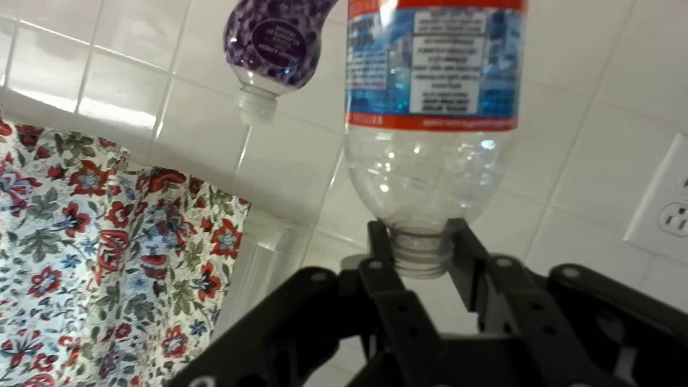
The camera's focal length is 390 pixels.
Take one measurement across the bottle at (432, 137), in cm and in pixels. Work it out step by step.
Real size ~ 5.5 cm
Opposite edges: (345, 134), (513, 140)
Apparent size = sqrt((513 - 345)**2 + (140 - 134)**2) = 168 px
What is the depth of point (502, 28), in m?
0.112
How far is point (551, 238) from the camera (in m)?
0.396
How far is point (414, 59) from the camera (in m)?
0.113
